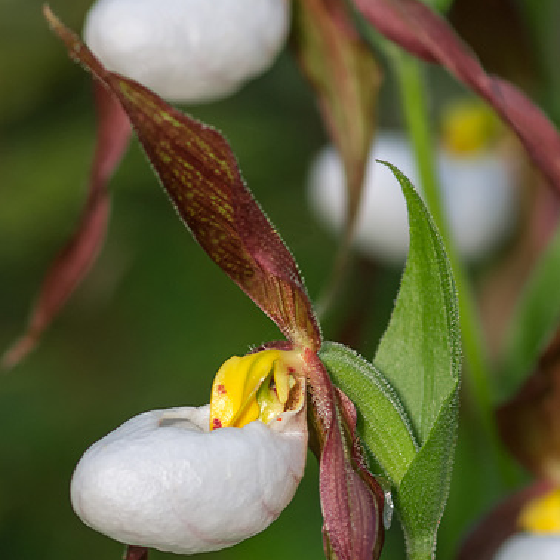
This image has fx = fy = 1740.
Operator: How wide do my fingers need to spread to hold the white slipper-shaped pouch located at (197, 470)?
Robot: 0.015 meters
Operator: I want to know how far the white slipper-shaped pouch located at (197, 470) is from the camera.
Robot: 0.179 meters
Operator: I'd like the distance from the camera to the green pointed leaf located at (424, 368).
Robot: 0.180 meters
Operator: Check the length of the dark red petal located at (209, 199).
Robot: 0.045 meters
Operator: Before I go further, how long is the white slipper-shaped pouch located at (197, 470)?
Robot: 0.025 meters
